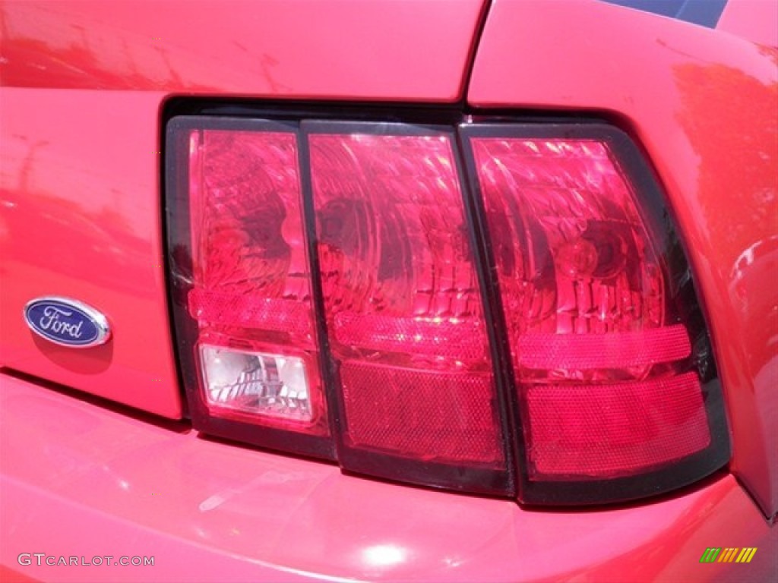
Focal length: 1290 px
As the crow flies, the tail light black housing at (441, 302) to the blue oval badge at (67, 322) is 30.5cm.
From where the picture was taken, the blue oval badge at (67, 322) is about 97.0cm away.
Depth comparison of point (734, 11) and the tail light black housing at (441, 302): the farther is point (734, 11).
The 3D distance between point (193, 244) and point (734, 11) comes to 49.6cm.
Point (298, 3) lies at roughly 85.0cm from the camera.
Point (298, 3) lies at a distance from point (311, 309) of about 20.4cm.
